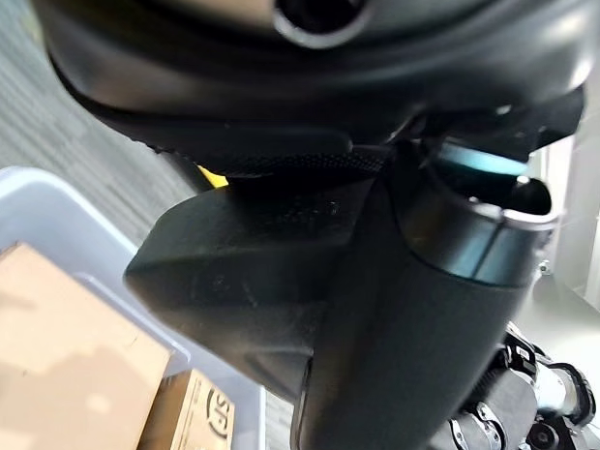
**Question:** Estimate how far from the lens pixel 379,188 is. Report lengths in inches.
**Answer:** 2.7 inches or so.

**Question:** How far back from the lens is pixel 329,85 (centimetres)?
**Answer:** It's roughly 5.2 centimetres from the lens.

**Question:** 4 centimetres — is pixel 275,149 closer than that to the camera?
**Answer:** no

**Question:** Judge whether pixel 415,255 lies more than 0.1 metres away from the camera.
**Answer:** no

